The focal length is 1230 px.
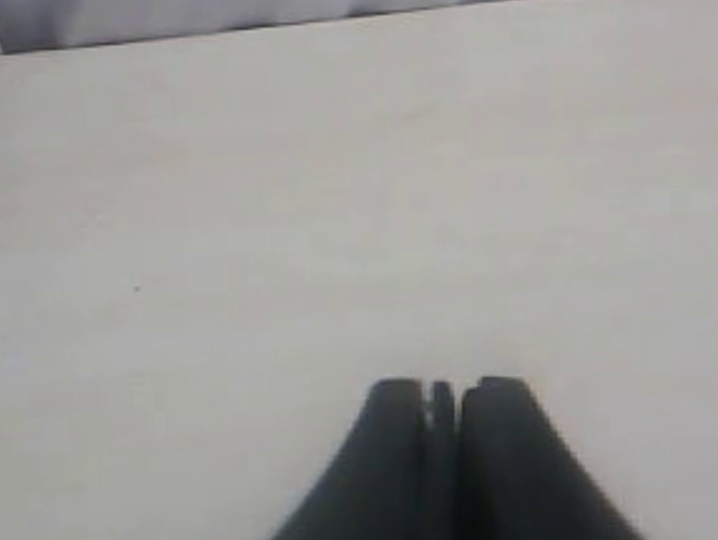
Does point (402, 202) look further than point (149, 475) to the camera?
Yes

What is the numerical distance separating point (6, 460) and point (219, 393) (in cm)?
7.3

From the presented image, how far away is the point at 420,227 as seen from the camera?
511 millimetres

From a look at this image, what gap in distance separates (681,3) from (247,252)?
29.2 centimetres

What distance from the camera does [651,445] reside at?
392 mm

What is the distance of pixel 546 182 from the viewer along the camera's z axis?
52.5cm

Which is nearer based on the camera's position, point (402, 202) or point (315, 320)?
point (315, 320)

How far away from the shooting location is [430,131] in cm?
57.6

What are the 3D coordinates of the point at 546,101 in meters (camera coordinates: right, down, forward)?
(0.090, -0.081, 0.585)

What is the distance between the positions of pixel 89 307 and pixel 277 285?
74 millimetres

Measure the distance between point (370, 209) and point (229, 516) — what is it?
17.3cm

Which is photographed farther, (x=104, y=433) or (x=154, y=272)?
(x=154, y=272)

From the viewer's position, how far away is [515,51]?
0.631 metres

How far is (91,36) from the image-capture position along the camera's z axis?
712 mm

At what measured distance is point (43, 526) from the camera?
0.407 m

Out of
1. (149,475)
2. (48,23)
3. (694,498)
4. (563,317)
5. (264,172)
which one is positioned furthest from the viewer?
(48,23)

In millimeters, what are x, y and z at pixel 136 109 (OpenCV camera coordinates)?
(-112, -82, 638)

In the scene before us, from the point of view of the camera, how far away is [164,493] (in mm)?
410

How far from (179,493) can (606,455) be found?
137mm

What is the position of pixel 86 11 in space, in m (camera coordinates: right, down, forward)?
(-0.152, -0.145, 0.703)

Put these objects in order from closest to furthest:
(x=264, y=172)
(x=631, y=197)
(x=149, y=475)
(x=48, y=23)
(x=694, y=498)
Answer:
(x=694, y=498) < (x=149, y=475) < (x=631, y=197) < (x=264, y=172) < (x=48, y=23)

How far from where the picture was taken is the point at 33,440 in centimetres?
44.2

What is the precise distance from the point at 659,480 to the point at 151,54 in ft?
1.362
